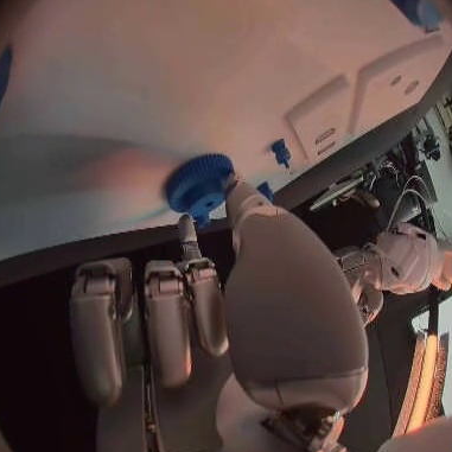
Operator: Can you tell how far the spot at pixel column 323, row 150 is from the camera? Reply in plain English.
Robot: 16.8 cm.
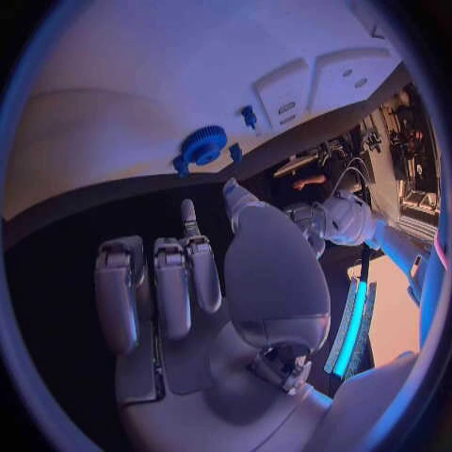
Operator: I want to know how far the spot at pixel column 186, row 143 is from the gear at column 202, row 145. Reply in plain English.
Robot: I'd say 1.9 cm.
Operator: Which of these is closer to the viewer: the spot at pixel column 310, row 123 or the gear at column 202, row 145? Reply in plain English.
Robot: That's the gear at column 202, row 145.
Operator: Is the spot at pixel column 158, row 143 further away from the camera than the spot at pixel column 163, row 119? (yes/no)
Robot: Yes.
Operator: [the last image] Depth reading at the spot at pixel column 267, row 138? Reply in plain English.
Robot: Approximately 22.8 cm.
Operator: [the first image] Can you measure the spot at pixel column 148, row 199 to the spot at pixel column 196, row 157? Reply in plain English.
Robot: Just about 5.0 cm.
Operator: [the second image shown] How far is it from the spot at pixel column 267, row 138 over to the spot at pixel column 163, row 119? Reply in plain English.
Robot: Just about 21.2 cm.
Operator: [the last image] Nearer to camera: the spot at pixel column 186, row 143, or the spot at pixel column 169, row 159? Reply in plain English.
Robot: Closer: the spot at pixel column 186, row 143
